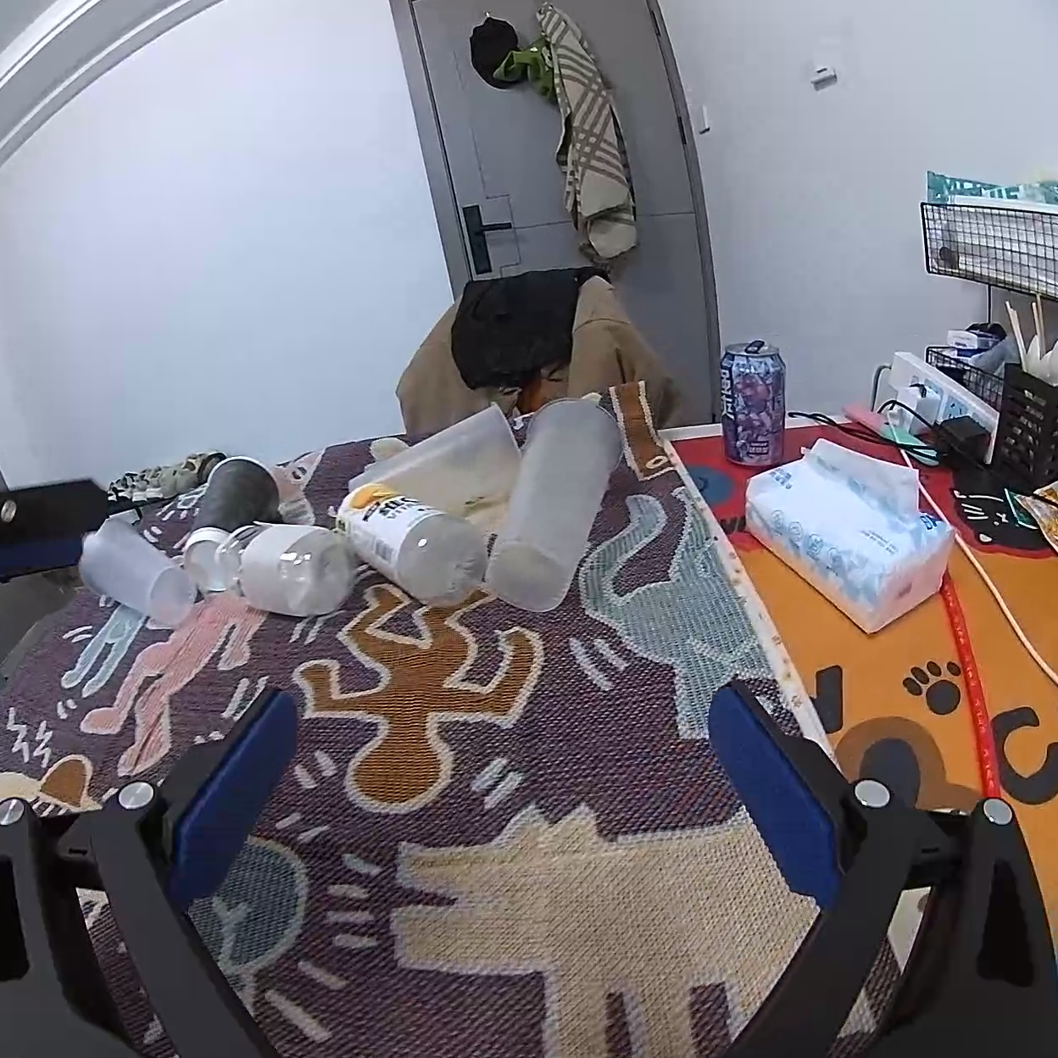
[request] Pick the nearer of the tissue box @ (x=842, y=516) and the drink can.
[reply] tissue box
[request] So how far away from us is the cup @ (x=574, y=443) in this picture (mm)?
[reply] 406
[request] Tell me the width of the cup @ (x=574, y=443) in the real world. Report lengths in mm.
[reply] 61
